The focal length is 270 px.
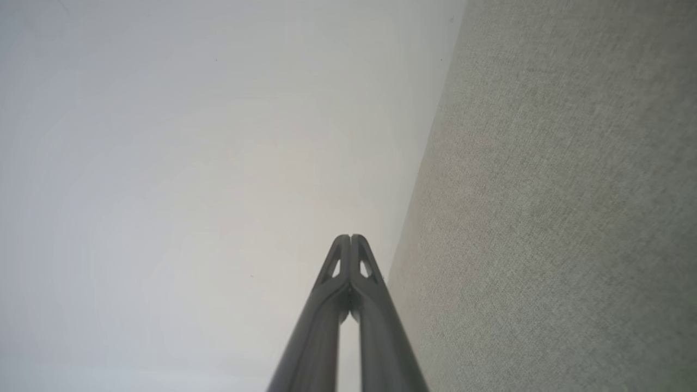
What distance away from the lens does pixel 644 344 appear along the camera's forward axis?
0.363ft

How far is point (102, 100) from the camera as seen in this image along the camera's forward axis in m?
0.410

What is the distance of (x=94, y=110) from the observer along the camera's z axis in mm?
415

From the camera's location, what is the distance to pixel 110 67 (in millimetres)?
392

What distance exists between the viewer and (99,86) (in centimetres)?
40.2
